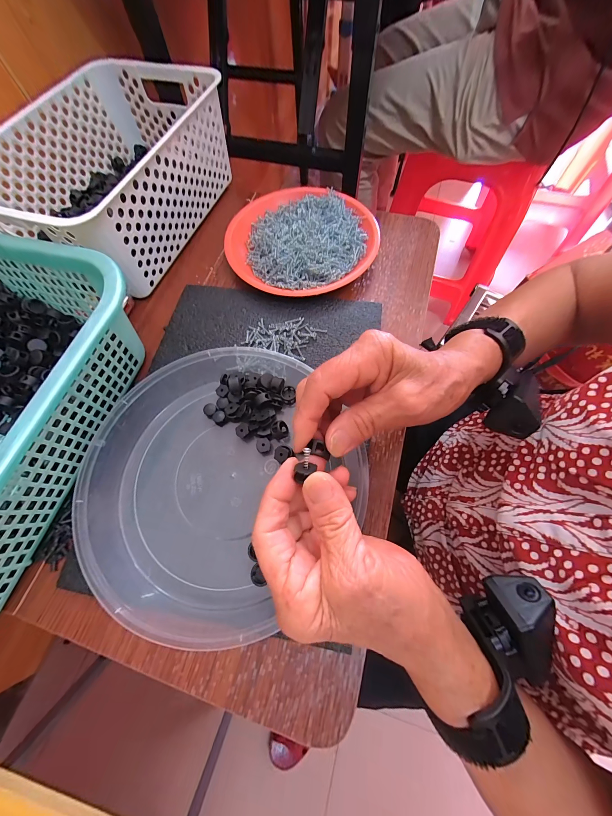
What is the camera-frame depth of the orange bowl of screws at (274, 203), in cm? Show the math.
Opposite edges: (223, 241), (380, 241)
True size across the line of sight ≈ 20.1 cm
Size in pixels = 380 − 223 = 157 px
Focal length ≈ 280 px
Depth = focal length × true size / size in pixels = 280 × 20.1 / 157 = 35.8 cm
